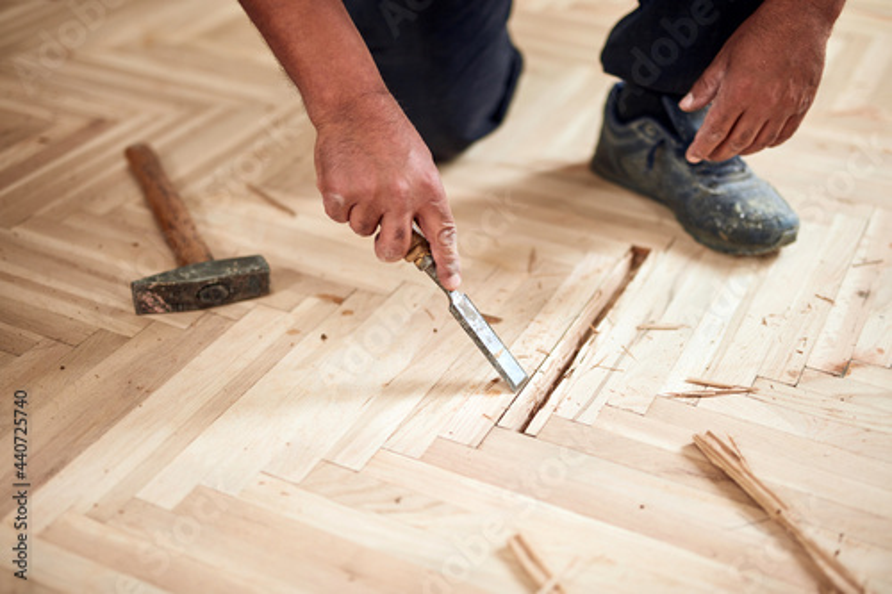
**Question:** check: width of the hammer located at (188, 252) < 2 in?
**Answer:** no

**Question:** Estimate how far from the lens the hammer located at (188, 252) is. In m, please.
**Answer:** approximately 1.192 m

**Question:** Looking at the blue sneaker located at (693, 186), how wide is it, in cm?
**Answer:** approximately 10.4 cm

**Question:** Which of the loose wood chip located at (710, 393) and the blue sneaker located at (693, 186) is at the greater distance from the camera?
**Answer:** the blue sneaker

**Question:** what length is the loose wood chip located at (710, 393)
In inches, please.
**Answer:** approximately 3.0 in

